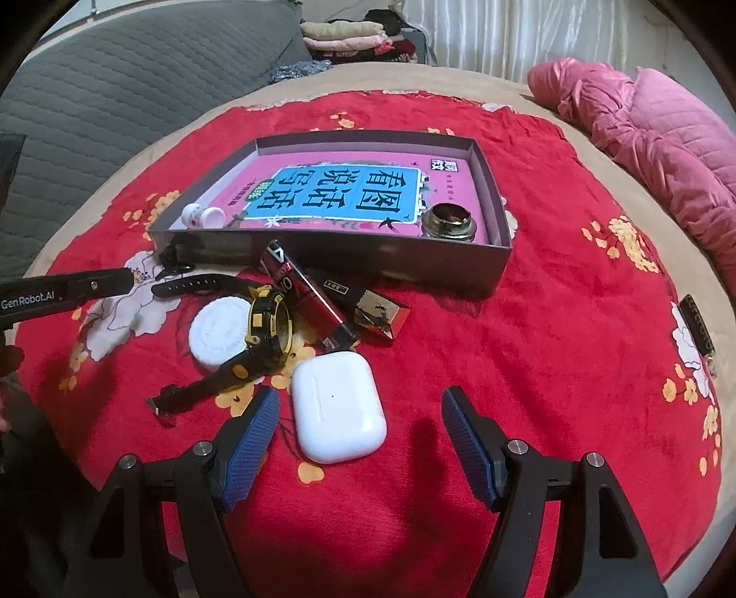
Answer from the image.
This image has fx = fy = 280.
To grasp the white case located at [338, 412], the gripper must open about 0.042 m.
